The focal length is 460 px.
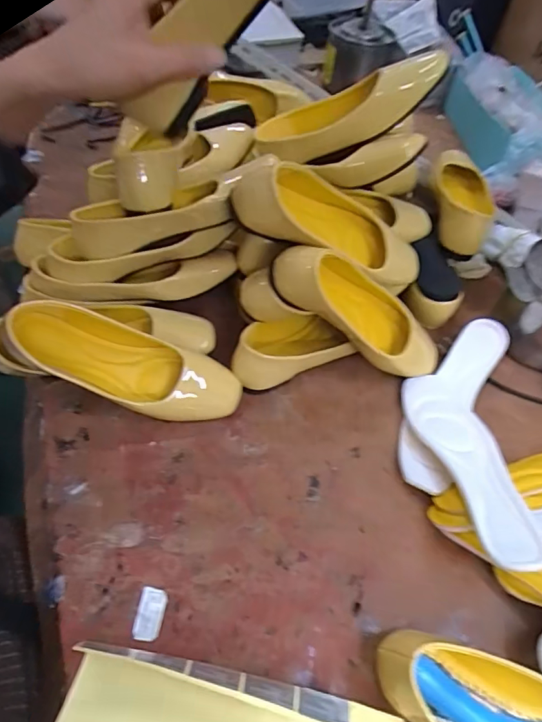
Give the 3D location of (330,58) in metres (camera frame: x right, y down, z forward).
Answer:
(0.142, -0.720, 1.101)

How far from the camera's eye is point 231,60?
106.0cm

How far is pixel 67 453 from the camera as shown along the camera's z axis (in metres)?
0.491

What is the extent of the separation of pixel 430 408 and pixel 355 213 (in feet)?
0.793

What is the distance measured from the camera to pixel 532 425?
547 millimetres

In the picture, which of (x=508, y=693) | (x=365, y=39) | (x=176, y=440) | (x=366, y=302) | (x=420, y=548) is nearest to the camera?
(x=508, y=693)

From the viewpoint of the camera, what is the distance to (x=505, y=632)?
402 millimetres

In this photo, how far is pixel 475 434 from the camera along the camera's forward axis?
504 millimetres

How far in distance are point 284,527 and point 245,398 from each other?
157 millimetres

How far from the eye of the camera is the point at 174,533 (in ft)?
1.460

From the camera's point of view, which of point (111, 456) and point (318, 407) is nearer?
point (111, 456)

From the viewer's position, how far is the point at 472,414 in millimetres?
520

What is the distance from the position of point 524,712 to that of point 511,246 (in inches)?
22.17

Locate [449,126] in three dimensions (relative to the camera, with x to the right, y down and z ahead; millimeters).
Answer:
(394, -519, 1020)

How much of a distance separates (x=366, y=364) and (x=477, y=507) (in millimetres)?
206

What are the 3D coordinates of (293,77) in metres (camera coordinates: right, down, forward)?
(0.046, -0.574, 0.936)

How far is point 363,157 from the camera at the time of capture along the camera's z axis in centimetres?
52.9

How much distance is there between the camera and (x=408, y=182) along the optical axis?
585 millimetres

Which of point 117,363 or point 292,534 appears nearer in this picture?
point 292,534

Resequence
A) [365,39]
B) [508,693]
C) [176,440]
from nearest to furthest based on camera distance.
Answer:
[508,693] < [176,440] < [365,39]

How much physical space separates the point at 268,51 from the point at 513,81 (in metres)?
0.532

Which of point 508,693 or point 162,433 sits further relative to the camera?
point 162,433

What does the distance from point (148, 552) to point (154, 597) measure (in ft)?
0.130
